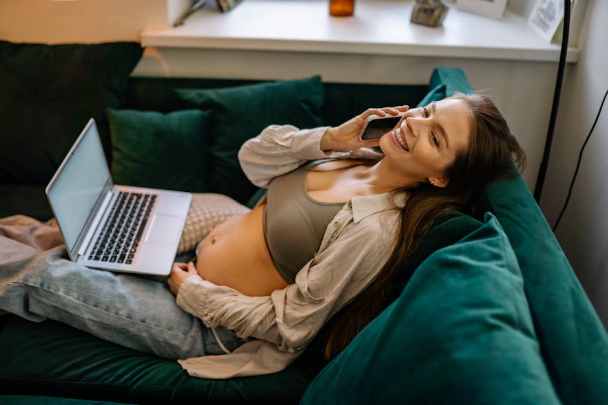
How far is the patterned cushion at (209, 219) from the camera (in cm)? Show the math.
Endpoints: (178, 252), (245, 206)
Physical size ≈ 27.0 cm
Size in pixels = √((245 - 178)² + (252 - 206)²) = 81 px
Focal length ≈ 490 px
Distance from the camera = focal length × physical size / size in pixels = 490 × 27.0 / 81 = 163.3 cm
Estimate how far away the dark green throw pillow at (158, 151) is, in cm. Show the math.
Endpoints: (111, 151), (208, 151)
Physical size ≈ 34.2 cm
Size in pixels = 208 - 111 = 97 px
Distance from the camera = focal length × physical size / size in pixels = 490 × 34.2 / 97 = 172.8 cm
